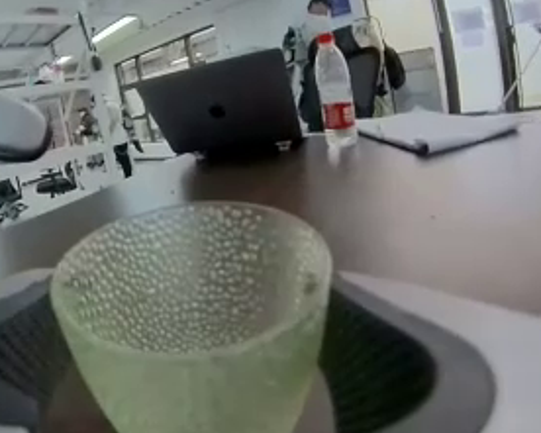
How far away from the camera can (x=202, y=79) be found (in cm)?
47.8

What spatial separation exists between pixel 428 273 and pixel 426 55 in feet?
13.12

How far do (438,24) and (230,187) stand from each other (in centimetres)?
405.8

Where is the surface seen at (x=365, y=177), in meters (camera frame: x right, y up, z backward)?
(0.131, 0.050, -0.411)

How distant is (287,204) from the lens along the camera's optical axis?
0.37 metres

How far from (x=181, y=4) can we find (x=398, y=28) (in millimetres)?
3273

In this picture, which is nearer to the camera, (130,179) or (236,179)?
(236,179)

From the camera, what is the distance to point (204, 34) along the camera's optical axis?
14.087ft

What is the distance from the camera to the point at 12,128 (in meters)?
0.09

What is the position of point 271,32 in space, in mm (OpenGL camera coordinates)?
(116, 2556, -3677)

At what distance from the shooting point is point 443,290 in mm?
197

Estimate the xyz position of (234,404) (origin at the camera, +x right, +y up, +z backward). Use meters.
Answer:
(-0.008, -0.054, -0.083)

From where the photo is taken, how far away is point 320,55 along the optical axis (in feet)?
1.72

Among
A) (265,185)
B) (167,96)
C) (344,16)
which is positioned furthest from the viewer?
(344,16)

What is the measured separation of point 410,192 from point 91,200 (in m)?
0.51

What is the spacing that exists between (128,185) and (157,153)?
5.41m

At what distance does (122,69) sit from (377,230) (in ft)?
20.75

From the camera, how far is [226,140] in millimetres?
604

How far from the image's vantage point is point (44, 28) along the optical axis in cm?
122.7

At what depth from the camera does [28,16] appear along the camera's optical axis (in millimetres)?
1009

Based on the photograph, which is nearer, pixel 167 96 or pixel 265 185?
pixel 265 185

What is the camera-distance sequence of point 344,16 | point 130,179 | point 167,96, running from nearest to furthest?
1. point 167,96
2. point 130,179
3. point 344,16

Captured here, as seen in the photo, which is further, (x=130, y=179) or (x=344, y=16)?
(x=344, y=16)
